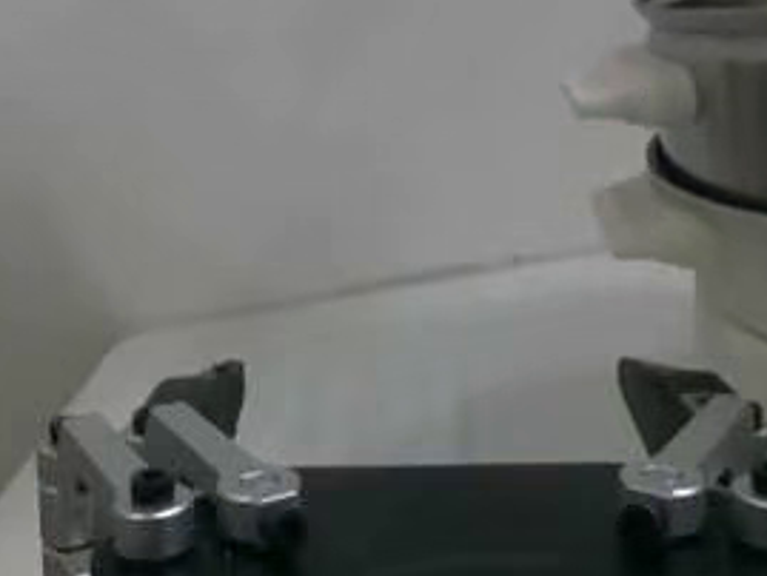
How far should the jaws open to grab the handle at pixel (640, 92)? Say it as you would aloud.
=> Fifty-three millimetres.
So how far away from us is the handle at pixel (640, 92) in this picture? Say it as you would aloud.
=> Three hundred sixty-three millimetres.
